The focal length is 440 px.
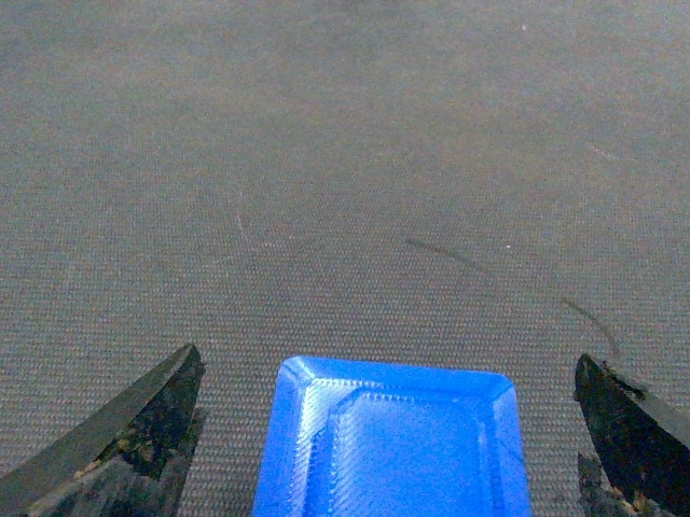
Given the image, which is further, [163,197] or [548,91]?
[548,91]

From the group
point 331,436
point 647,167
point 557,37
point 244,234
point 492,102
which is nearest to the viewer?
point 331,436

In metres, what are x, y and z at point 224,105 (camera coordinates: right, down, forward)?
(-0.082, -0.104, 0.274)

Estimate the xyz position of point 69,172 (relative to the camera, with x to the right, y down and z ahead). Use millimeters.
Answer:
(-151, -52, 229)

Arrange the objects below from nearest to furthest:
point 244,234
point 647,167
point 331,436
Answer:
point 331,436 < point 244,234 < point 647,167

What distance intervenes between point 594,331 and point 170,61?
0.32 meters

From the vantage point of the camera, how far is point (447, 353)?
16.7 centimetres

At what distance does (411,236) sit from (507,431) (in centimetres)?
13.0

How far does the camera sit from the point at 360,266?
193 mm

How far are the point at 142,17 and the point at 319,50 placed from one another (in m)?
0.16

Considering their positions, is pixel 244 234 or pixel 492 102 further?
pixel 492 102

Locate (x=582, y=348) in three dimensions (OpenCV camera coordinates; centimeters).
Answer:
(8.9, 3.1, 17.0)

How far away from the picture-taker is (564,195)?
0.743 feet

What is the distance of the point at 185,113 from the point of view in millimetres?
266

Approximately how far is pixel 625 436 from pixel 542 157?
19.8 cm

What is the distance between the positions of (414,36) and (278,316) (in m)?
0.28

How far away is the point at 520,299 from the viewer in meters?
0.18

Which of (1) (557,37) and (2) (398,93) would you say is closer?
(2) (398,93)

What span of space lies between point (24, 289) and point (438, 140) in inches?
8.58

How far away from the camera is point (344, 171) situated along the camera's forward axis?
0.767ft

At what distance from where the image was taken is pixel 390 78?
30.1 centimetres

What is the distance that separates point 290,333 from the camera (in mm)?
172

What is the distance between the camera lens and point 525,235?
8.16 inches
